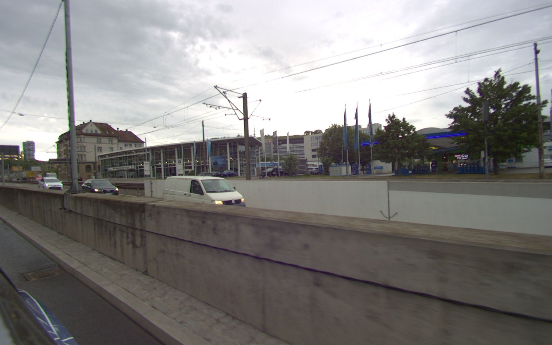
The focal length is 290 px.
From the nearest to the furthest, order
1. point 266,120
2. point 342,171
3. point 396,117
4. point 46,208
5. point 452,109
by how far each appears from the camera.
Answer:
point 46,208 → point 266,120 → point 452,109 → point 396,117 → point 342,171

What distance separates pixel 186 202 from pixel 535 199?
40.7ft

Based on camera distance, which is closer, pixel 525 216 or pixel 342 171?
pixel 525 216

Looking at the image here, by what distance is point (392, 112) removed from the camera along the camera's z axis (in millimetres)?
35877

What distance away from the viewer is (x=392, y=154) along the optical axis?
35.2 metres

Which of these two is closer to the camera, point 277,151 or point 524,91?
point 524,91

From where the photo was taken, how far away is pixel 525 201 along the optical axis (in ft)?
27.3

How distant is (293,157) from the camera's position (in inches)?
2068

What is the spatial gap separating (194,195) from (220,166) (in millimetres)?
58120

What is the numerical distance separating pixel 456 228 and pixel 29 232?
12451 millimetres

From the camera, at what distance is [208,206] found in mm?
13117

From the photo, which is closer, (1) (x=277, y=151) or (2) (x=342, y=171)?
(1) (x=277, y=151)

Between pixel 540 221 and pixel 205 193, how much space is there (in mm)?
11899

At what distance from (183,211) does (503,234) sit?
1205cm

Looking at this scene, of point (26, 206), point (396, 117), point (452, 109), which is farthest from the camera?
point (396, 117)

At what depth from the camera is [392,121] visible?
36332 millimetres

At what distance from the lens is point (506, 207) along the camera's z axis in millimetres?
8605

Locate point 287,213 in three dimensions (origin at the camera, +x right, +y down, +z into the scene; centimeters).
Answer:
(78, 200, 1417)

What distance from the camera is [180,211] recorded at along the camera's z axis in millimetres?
13503

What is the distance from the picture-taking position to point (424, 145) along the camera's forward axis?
3392cm

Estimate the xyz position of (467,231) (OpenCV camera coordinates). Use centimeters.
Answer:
(633, 188, 929)

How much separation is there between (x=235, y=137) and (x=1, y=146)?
49453mm

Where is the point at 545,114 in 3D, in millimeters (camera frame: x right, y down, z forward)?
(26694, -5355, 27931)
